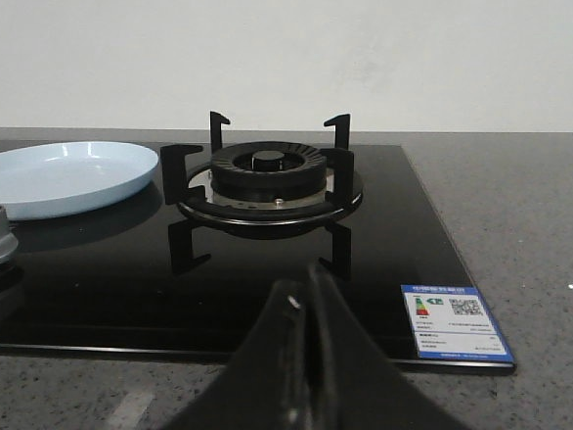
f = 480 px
How far would the fingers have to move in a straight line to touch the blue energy label located at column 454, row 323 in centimeters?

17.5

